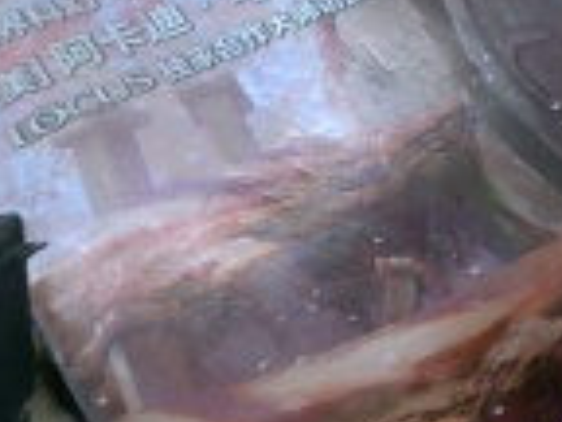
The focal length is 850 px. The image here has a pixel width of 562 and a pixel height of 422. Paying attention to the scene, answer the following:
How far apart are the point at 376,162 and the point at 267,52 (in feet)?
0.081

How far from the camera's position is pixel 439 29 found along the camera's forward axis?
5.45 inches

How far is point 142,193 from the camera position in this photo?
118mm

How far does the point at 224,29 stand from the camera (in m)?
0.133

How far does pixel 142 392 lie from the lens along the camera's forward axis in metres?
0.104

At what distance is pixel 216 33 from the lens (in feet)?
0.436

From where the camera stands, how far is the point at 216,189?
0.120 m

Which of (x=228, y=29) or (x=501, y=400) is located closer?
(x=501, y=400)

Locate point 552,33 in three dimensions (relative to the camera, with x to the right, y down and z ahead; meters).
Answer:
(0.044, -0.029, 0.141)

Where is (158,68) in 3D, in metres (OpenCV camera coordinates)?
(-0.019, -0.022, 0.128)

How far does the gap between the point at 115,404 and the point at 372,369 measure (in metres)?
0.033

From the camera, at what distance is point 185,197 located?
0.389 ft

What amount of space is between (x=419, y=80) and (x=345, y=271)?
0.035 m

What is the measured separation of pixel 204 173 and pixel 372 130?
0.026 m

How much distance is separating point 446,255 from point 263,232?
0.084 feet

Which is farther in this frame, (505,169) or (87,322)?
(505,169)

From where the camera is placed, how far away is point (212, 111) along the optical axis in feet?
0.413

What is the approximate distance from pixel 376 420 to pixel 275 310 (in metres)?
0.019

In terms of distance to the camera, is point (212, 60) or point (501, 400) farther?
point (212, 60)

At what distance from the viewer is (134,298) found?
0.362 feet

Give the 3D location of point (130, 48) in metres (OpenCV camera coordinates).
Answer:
(-0.023, -0.025, 0.130)
